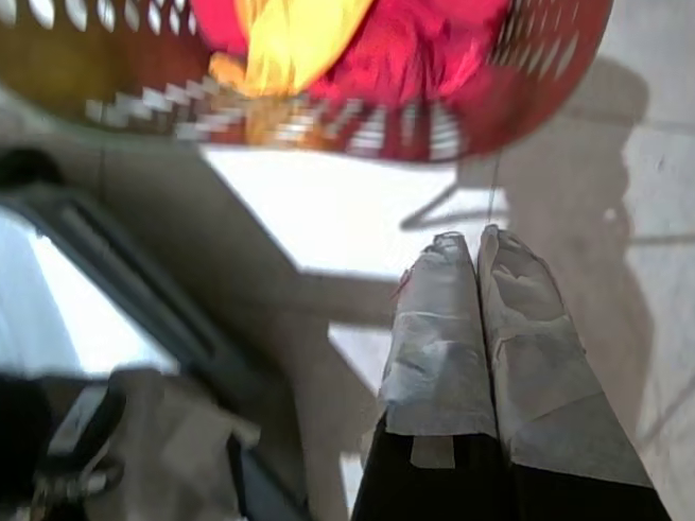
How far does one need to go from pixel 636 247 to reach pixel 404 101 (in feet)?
0.89

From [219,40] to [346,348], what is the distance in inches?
11.35

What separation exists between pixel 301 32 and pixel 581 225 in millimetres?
289

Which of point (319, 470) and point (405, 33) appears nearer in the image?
point (405, 33)

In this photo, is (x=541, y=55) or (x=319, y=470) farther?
(x=319, y=470)

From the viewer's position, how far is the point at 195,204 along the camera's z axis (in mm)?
608

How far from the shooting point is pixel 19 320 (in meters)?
0.38

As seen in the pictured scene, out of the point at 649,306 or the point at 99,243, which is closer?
the point at 99,243

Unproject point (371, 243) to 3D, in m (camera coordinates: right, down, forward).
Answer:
(0.022, -0.015, 0.604)

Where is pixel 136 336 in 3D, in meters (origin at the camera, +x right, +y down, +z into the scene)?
(-0.112, 0.041, 0.379)

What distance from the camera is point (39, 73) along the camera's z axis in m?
0.31

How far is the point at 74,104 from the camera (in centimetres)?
30.4

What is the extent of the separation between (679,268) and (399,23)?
33.7 centimetres

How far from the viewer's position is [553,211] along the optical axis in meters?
0.58

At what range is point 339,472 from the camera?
68.2cm

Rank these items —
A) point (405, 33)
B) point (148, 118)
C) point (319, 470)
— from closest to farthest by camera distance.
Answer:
point (148, 118) → point (405, 33) → point (319, 470)

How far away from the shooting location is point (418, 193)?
23.33 inches

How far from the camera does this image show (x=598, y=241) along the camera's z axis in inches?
23.14

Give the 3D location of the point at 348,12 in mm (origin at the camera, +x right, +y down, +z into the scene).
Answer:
(2, -166, 462)

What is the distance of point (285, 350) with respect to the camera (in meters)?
0.64

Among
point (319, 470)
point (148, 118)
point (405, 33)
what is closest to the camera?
point (148, 118)

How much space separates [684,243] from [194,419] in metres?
0.45

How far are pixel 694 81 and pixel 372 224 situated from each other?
0.975 ft
